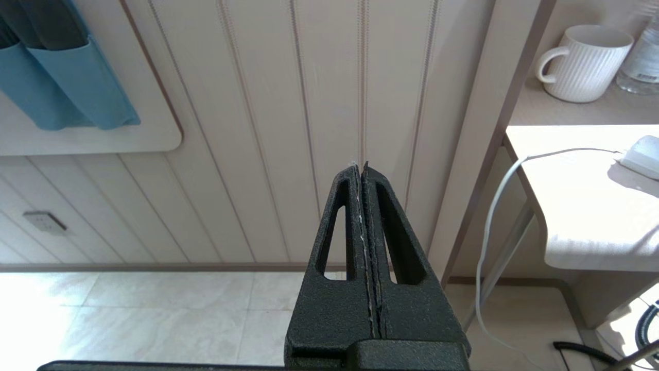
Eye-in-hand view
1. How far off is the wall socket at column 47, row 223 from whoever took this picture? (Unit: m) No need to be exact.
It's about 0.99 m away.
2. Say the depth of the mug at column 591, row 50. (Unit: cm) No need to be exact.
The mug at column 591, row 50 sits about 48 cm away.
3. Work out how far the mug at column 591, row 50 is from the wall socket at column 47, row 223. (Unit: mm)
approx 1362 mm
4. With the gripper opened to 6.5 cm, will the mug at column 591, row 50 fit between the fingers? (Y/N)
N
